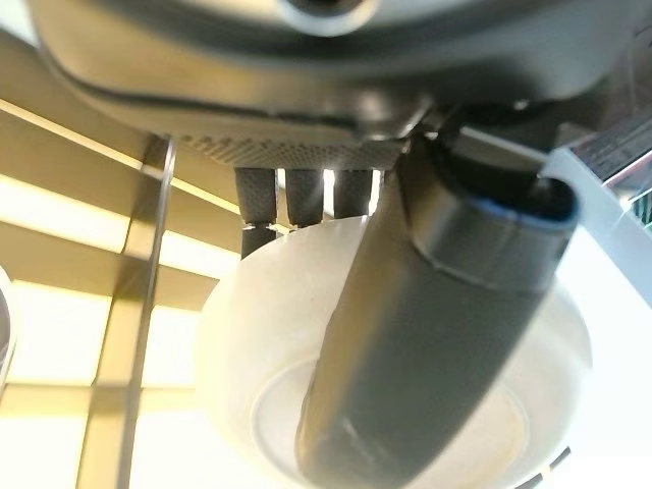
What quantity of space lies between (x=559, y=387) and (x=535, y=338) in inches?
1.25

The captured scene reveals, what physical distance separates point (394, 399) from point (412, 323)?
2.1 cm

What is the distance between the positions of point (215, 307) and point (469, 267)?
9.3 centimetres

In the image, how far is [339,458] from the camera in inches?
3.31

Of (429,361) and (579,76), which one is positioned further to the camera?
(429,361)

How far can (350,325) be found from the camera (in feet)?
0.23

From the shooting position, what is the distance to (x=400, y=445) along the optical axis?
0.261 feet

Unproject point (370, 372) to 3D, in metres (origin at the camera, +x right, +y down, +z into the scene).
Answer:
(0.007, 0.025, 0.067)

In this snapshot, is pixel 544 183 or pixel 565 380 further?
pixel 565 380

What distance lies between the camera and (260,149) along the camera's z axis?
74mm

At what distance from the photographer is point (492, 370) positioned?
0.07 meters

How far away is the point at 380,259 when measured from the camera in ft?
0.20

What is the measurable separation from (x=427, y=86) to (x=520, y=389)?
120 millimetres

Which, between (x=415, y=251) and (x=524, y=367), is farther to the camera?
(x=524, y=367)

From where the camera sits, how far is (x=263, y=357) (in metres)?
0.10

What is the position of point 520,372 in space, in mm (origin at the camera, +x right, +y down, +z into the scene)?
(68, 43, 115)

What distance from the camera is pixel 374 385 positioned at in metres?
0.07

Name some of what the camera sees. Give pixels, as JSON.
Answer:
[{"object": "plate", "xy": [245, 398]}]
